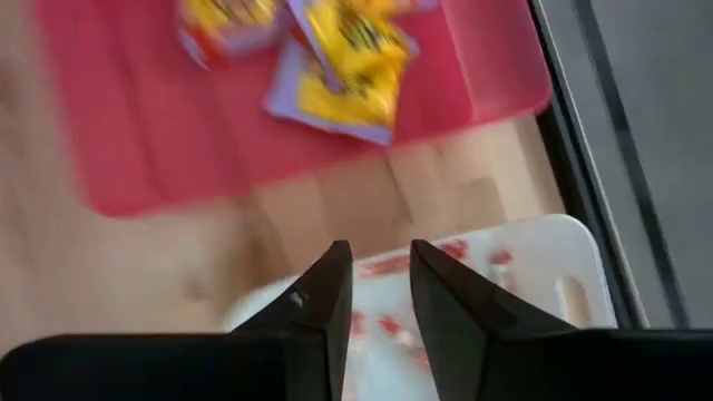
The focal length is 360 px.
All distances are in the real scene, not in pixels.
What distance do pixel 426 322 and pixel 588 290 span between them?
0.518 feet

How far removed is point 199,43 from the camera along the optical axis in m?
0.22

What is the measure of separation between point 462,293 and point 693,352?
4.0 cm

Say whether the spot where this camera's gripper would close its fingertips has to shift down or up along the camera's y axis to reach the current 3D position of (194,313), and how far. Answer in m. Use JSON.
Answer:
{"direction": "down", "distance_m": 0.053}

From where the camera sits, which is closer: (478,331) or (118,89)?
(478,331)

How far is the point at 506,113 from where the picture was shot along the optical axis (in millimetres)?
239

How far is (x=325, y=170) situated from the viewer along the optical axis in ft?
0.81

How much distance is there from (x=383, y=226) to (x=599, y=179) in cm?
17.7

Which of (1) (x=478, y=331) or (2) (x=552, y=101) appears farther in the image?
(2) (x=552, y=101)

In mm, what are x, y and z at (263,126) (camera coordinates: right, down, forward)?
(-61, -47, 239)

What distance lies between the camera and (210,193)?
9.00 inches

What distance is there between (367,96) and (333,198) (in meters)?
0.07

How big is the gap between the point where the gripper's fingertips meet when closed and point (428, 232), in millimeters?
157

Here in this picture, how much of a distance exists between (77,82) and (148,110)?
43 mm

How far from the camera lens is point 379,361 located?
23.8 centimetres

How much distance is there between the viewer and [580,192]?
0.897ft

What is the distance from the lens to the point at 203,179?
0.750ft

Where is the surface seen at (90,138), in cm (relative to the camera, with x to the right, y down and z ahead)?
(-16.0, -3.6, 21.6)

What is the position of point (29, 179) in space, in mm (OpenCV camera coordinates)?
(-189, -10, 208)

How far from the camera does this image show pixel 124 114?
0.727 ft

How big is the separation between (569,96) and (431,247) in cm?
25.5

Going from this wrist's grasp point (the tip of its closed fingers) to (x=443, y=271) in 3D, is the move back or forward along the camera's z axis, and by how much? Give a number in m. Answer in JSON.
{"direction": "back", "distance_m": 0.024}

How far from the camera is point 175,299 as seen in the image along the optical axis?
22.0 centimetres

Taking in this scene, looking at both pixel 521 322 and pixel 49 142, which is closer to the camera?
pixel 521 322

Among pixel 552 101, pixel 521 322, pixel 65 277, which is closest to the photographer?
pixel 521 322

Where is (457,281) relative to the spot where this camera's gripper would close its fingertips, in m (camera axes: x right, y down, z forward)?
(0.012, 0.000, -0.029)

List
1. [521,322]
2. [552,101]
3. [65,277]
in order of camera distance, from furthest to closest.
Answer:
1. [552,101]
2. [65,277]
3. [521,322]
